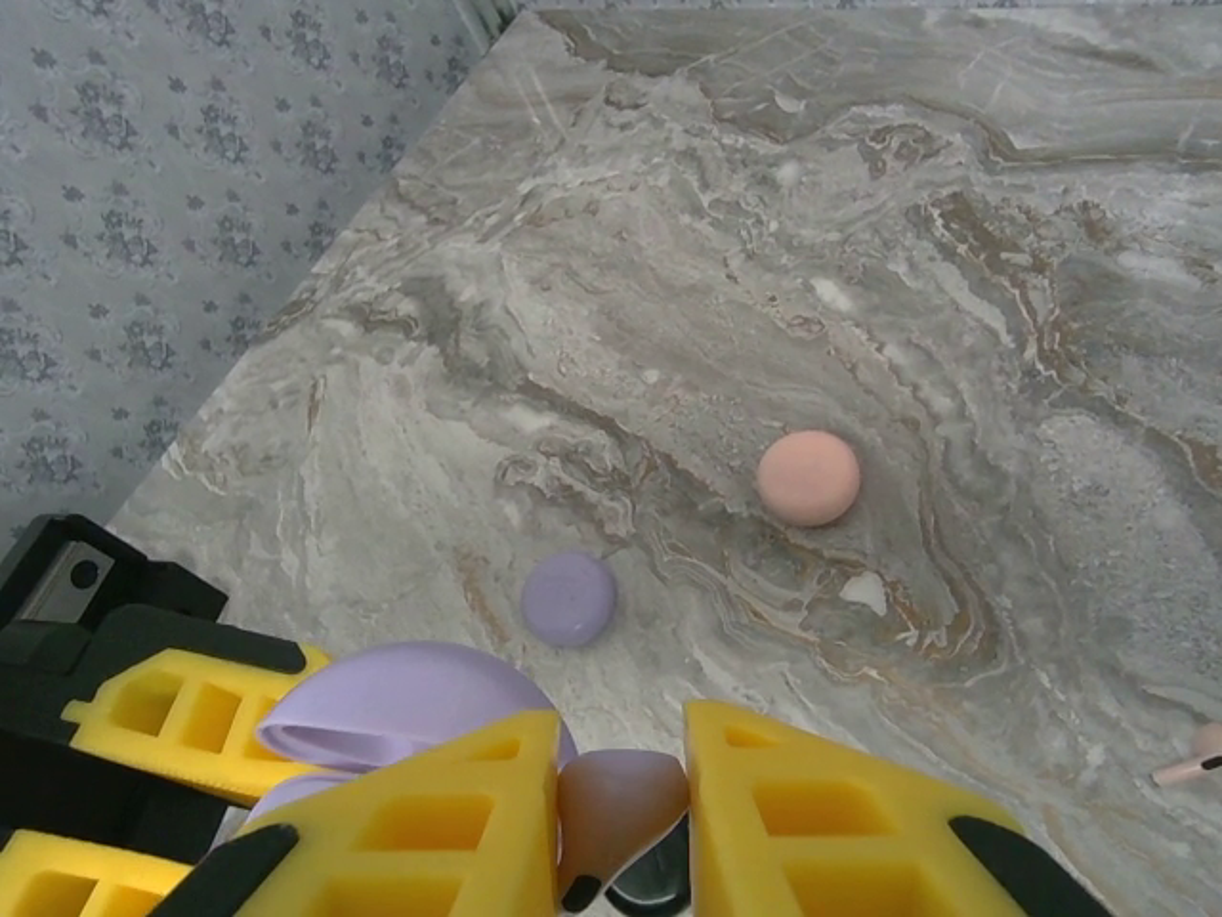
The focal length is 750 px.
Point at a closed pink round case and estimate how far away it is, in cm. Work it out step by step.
Location: (808, 476)
Edges: (757, 478), (862, 478)
Span in pixels = 862 - 757 = 105 px
Real span: about 5.0 cm
Distance from the camera = focal length * real span / span in pixels = 750 * 5.0 / 105 = 35.7 cm
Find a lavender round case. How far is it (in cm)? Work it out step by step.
Location: (569, 598)
Edges: (520, 598), (615, 598)
Span in pixels = 615 - 520 = 95 px
Real span: about 5.0 cm
Distance from the camera = focal length * real span / span in pixels = 750 * 5.0 / 95 = 39.5 cm
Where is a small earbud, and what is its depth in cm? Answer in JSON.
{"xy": [615, 803], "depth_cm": 8.8}
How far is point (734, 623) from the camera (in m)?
0.358
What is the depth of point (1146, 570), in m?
0.306
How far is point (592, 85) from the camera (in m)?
0.623
